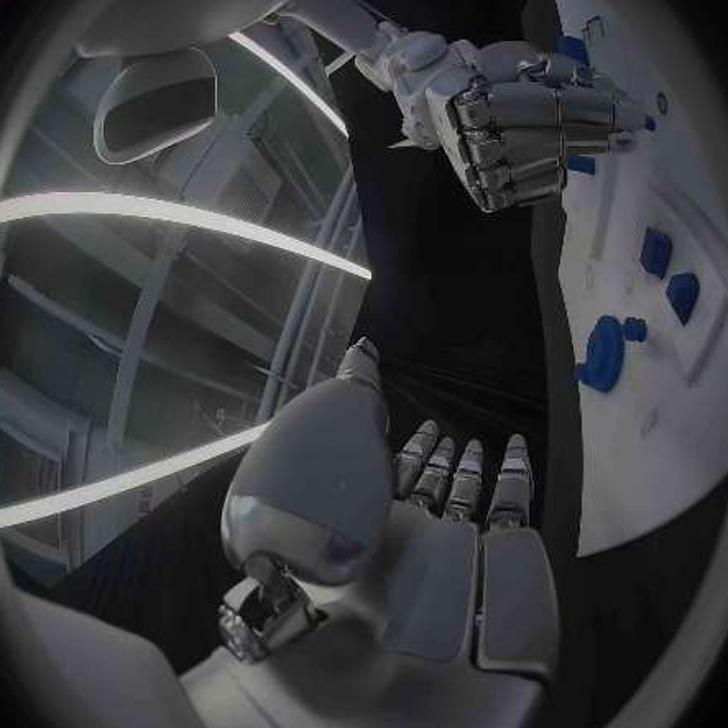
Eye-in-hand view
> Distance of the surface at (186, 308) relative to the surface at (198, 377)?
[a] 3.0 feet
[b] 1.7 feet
b
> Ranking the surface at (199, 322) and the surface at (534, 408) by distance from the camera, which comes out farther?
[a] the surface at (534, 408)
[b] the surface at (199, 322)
b
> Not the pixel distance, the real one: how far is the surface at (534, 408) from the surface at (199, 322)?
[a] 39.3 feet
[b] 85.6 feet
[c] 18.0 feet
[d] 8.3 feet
d
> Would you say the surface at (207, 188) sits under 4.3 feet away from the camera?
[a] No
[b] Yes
a
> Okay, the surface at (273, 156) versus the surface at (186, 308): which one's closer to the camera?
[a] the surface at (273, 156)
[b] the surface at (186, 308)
b
